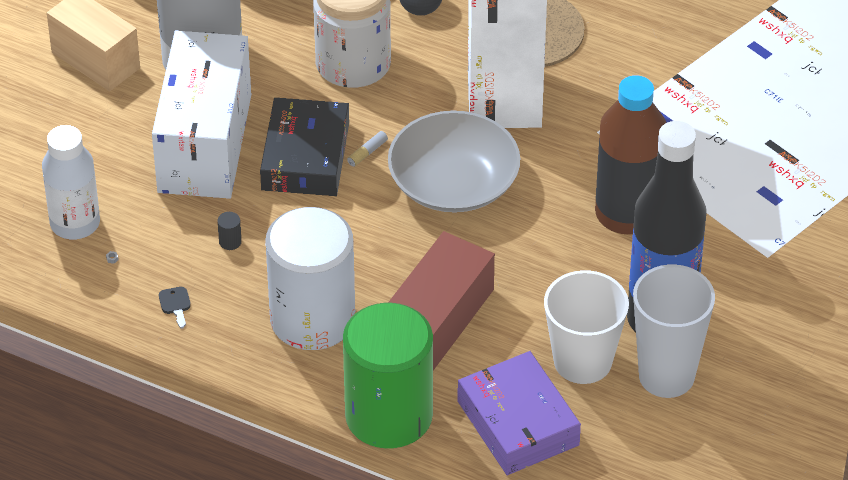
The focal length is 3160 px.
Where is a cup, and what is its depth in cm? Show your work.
Pixel: (671, 327)
Endpoints: (674, 265), (674, 396)
Apparent span = 396 - 265 = 131 px
True span ≈ 11.7 cm
Depth = focal length · true span / apparent span = 3160 · 11.7 / 131 = 282.2 cm
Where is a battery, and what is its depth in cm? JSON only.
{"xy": [367, 148], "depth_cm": 286.5}
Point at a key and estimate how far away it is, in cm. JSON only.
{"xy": [175, 303], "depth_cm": 275.3}
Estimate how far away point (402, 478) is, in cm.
265.9
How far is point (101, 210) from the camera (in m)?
2.83
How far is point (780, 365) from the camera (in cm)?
271.2
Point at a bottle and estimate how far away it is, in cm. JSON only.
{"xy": [626, 153], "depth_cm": 273.1}
